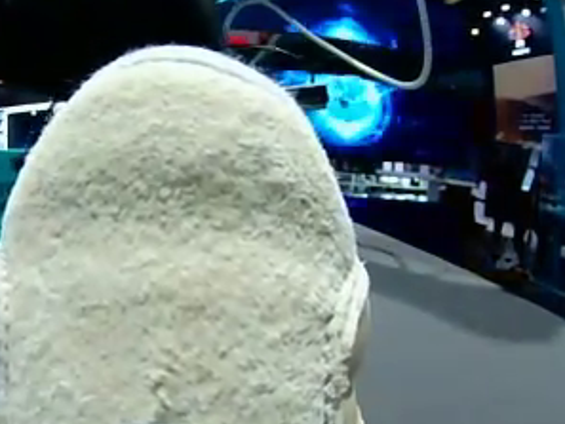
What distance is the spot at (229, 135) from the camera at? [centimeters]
~6 centimeters

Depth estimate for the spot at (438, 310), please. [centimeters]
~32 centimeters

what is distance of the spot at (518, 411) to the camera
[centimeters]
~17 centimeters

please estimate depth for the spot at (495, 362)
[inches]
~9 inches

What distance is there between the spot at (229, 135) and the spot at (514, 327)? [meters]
~0.32 meters

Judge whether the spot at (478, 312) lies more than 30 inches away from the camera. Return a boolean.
false

